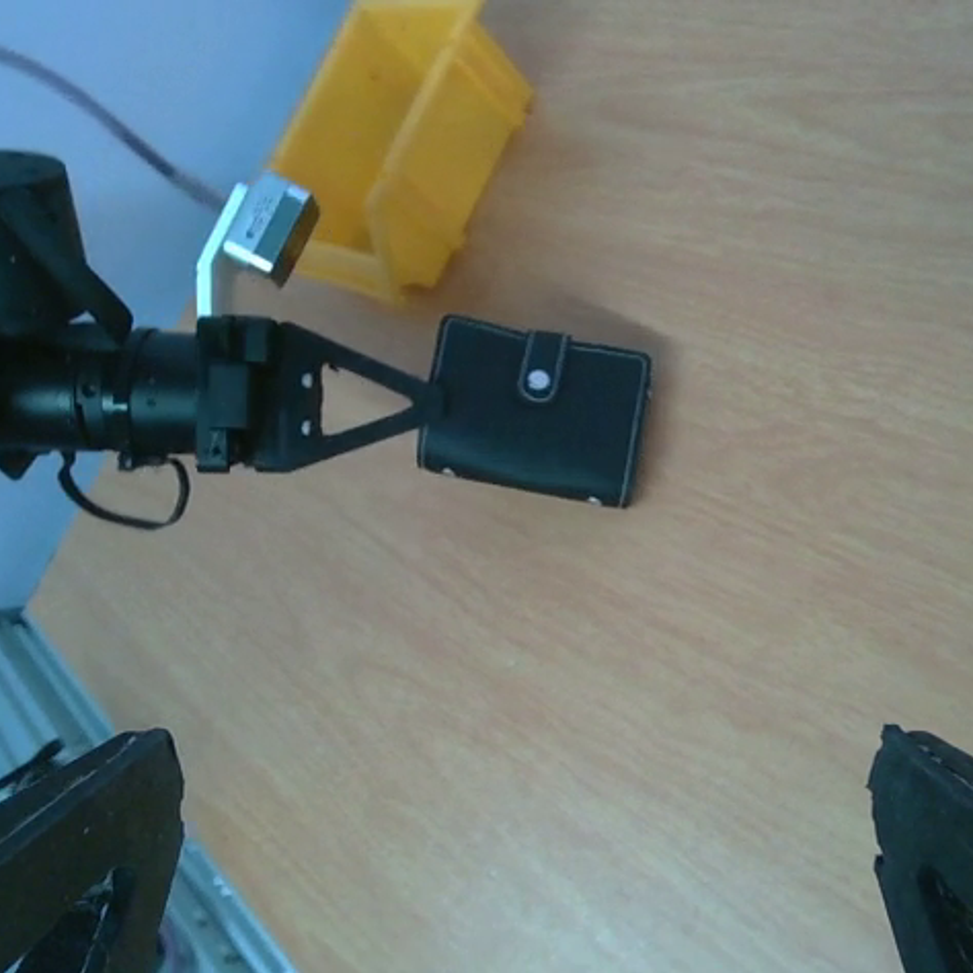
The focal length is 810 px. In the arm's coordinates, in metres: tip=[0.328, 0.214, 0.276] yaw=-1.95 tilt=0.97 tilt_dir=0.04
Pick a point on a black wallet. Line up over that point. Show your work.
Black wallet: at (547, 409)
Where the gripper would land: (885, 811)
Offset right in the image ≈ -0.115 m
Offset up in the image ≈ 0.179 m
Image right, in the arm's axes = (cos(yaw), sin(yaw)) = (cos(-1.95), sin(-1.95)) = (-0.370, -0.929)
Image up, in the arm's axes = (-sin(yaw), cos(yaw)) = (0.929, -0.370)
Move = offset right × image right + offset up × image up = -0.115 × (-0.370, -0.929) + 0.179 × (0.929, -0.370) = (0.209, 0.041) m
Target = tip + move = (0.328, 0.214) + (0.209, 0.041) = (0.537, 0.255) m
Distance to move = √(0.209² + 0.041²) = 0.213 m
Already lined up (within 0.02 m)? 0.213 ≥ 0.02, so no
